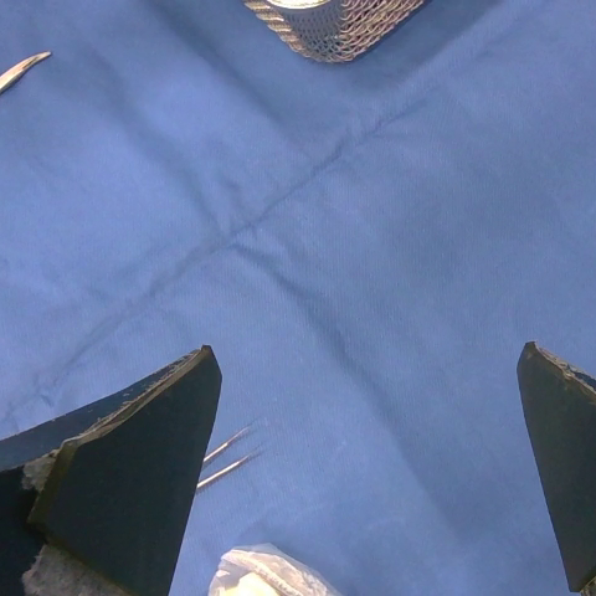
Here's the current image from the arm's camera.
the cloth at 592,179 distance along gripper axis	13.5 cm
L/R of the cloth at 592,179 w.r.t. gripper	right
